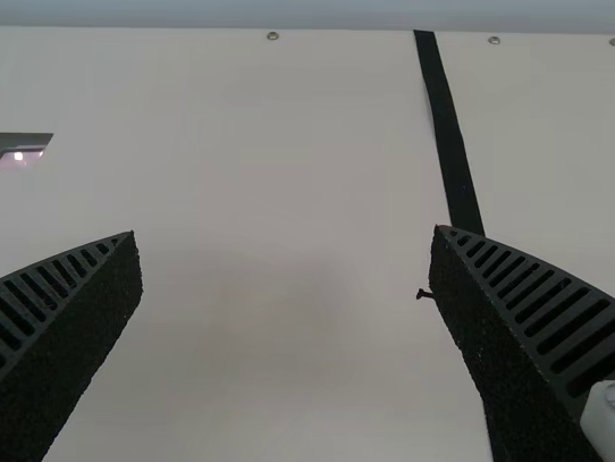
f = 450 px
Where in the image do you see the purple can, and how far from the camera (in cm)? not in view
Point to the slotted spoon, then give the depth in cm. slotted spoon not visible
Roughly how much farther back than point <3, 270> is point <468, 147>? ~7.7 centimeters
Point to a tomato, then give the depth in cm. no tomato in this image
Given 30 centimeters, is point <84, 115> nearer the camera than that? (yes/no) no
Locate a black strip and estimate the distance from the camera (cm). <447, 123>, 42.4 centimeters
